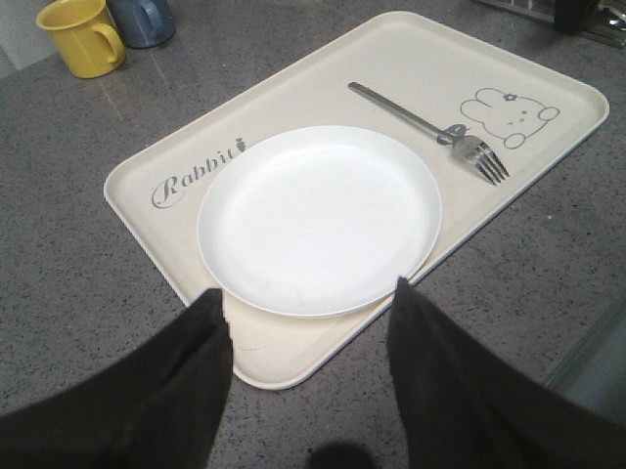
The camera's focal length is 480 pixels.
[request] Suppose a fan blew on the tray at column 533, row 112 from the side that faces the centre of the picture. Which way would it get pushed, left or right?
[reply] right
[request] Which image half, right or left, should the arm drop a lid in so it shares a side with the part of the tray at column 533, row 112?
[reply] right
